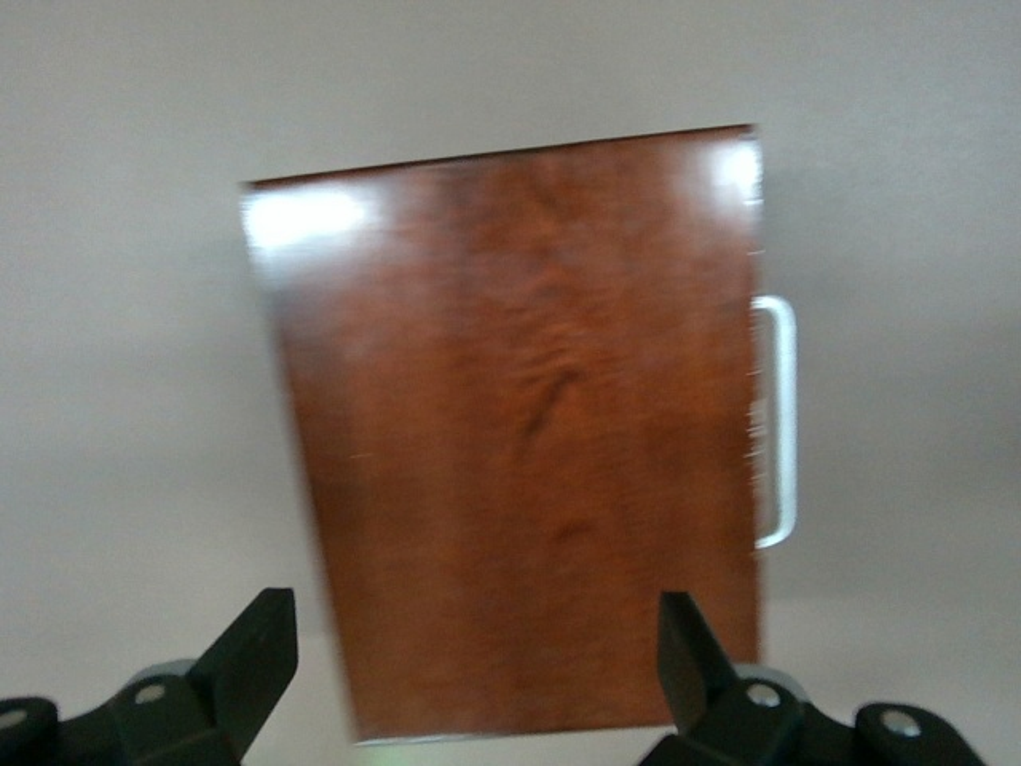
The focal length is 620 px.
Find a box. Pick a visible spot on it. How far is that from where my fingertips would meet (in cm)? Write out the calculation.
Where the fingertips would meet: pixel (476, 623), depth ≈ 16.4 cm
Box: pixel (527, 431), depth ≈ 34.0 cm
Forward = object depth - fingertip depth = 34.0 - 16.4 = 17.6 cm
Right of the fingertips ≈ 1.7 cm
Down from the fingertips ≈ -3.9 cm
Total distance = sqrt(forward^2 + right^2 + down^2) = sqrt(17.6^2 + 1.7^2 + (-3.9)^2) = 18.1 cm
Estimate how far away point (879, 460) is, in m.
0.56
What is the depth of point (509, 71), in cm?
49.1
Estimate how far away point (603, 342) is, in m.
0.33
